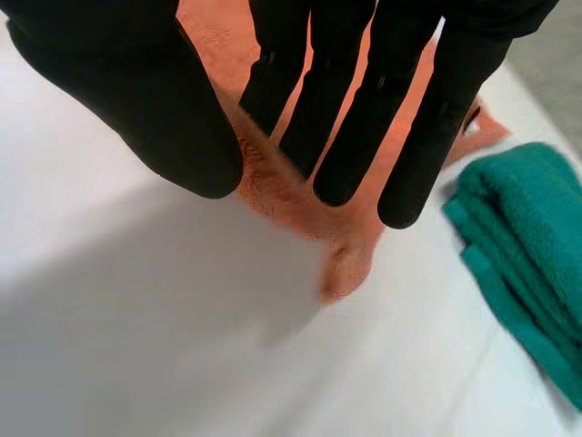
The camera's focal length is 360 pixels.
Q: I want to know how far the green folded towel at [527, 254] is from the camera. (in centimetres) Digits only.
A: 24.0
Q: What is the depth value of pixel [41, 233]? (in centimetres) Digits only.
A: 14.4
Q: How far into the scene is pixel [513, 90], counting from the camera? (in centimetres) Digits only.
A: 50.5
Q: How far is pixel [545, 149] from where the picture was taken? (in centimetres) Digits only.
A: 32.8
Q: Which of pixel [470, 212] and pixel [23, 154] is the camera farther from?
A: pixel [470, 212]
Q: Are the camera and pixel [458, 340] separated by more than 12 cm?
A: Yes.
